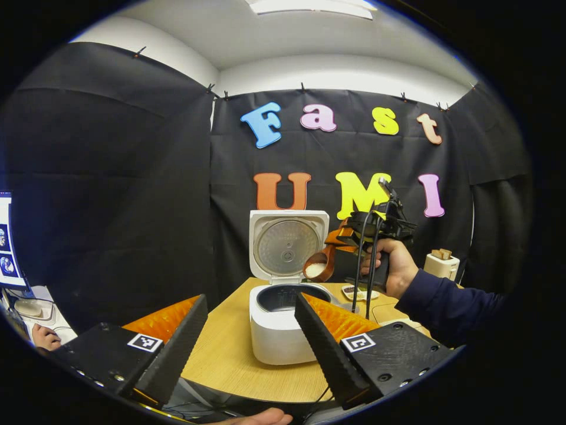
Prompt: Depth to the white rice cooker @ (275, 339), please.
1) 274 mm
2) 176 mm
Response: 1

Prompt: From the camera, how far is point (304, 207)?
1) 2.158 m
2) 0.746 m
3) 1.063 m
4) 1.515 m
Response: 3

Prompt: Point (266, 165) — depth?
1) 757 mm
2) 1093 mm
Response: 2

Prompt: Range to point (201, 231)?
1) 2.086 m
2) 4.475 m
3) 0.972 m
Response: 3

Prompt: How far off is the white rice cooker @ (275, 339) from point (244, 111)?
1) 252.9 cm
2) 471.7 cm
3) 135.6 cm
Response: 3

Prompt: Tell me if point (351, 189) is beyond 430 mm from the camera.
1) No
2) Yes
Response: 2

